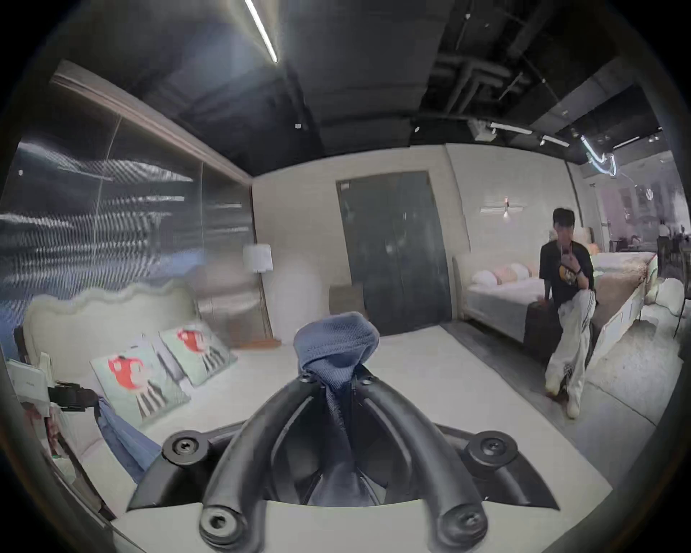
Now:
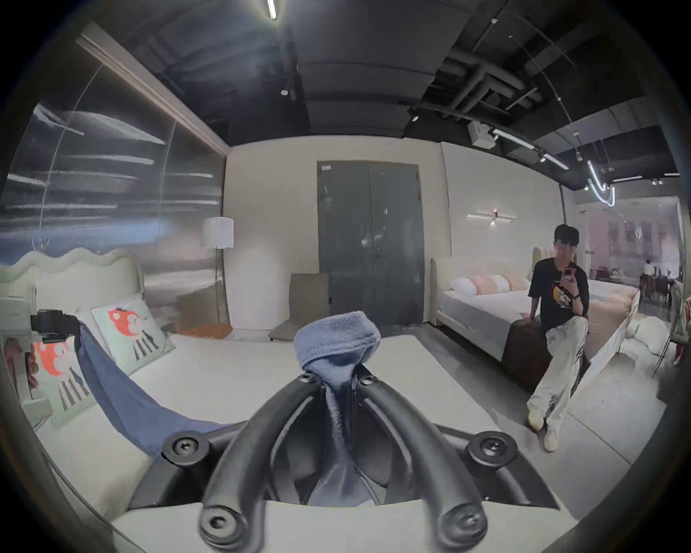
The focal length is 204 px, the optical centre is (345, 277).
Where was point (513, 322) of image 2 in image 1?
[529, 304]
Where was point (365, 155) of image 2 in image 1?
[377, 169]
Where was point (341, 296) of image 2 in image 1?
[374, 302]
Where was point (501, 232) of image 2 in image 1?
[514, 221]
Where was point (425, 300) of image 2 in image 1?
[452, 297]
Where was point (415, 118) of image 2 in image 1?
[416, 128]
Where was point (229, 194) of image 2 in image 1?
[259, 220]
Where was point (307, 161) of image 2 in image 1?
[326, 181]
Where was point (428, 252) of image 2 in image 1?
[448, 251]
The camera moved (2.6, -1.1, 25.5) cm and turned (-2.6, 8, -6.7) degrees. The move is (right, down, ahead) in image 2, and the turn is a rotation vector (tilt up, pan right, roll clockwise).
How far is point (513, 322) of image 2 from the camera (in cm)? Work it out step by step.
Match in image 1: (529, 304)
Lens distortion: too large to triangulate
Depth by eye: about 121.3 cm
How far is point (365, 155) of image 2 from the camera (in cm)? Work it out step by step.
Match in image 1: (377, 169)
Lens distortion: too large to triangulate
Depth by eye: about 250.2 cm
